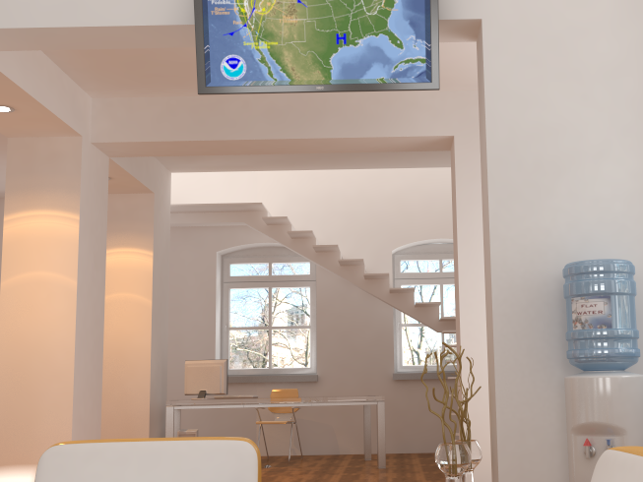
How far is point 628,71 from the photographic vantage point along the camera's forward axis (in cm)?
497

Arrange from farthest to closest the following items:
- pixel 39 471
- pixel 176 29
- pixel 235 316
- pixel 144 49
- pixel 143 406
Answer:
1. pixel 235 316
2. pixel 143 406
3. pixel 144 49
4. pixel 176 29
5. pixel 39 471

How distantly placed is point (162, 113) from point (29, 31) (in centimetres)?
241

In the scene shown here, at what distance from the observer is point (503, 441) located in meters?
4.69

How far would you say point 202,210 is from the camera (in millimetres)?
10796

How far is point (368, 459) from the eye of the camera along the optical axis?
1005cm

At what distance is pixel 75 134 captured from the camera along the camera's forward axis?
7.51 metres

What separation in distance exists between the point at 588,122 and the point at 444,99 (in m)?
2.72

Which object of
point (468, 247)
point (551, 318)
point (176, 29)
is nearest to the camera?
point (551, 318)

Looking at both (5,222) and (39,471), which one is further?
(5,222)

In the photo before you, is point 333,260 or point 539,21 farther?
point 333,260

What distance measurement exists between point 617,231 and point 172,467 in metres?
2.75

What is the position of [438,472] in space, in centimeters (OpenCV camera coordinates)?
(115, 228, 850)

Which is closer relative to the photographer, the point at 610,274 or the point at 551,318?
the point at 610,274

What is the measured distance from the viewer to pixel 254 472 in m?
3.69

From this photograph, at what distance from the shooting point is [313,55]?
503 cm

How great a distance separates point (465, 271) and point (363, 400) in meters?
2.45

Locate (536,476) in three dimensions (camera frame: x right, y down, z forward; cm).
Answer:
(116, 128, 465)

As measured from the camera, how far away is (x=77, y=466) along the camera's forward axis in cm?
370

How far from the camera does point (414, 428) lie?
11.0 m

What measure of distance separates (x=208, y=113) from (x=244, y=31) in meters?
2.73

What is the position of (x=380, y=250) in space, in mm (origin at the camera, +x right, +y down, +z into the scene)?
(775, 122, 11379)

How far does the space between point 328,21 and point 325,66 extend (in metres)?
0.25
